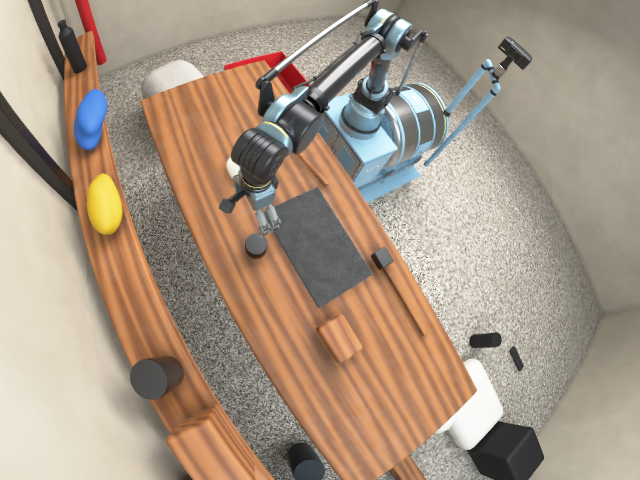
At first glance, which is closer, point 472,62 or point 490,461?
point 490,461

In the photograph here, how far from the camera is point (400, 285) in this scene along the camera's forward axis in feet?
3.19

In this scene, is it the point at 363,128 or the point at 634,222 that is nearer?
the point at 363,128

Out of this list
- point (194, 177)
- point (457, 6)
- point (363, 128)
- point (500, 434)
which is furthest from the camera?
point (457, 6)

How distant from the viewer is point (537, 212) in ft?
7.84

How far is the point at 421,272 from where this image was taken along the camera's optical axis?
1869 mm

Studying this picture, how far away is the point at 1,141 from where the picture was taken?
41.5cm

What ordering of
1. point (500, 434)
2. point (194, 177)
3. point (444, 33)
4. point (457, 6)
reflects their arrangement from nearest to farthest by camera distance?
1. point (194, 177)
2. point (500, 434)
3. point (457, 6)
4. point (444, 33)

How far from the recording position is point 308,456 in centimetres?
117.6

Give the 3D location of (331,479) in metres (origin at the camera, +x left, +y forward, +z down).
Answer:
(-0.066, 1.326, 1.378)

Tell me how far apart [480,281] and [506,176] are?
3.883 feet

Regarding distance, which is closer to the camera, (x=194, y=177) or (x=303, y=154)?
(x=194, y=177)

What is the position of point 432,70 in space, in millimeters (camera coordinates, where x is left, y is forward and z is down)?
(-1216, 2702, -1832)

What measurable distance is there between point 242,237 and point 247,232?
0.02 meters

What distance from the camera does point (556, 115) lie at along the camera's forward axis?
205.2 cm

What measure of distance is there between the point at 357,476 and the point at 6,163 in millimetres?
1364

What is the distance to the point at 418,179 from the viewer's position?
2114mm

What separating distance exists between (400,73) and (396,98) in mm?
1512

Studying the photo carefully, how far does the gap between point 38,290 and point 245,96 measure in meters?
1.02

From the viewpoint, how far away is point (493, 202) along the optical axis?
225.0 centimetres

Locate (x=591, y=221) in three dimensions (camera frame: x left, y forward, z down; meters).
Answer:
(-2.772, 2.142, -0.189)

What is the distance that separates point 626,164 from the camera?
5.202 ft

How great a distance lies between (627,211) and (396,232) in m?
2.42
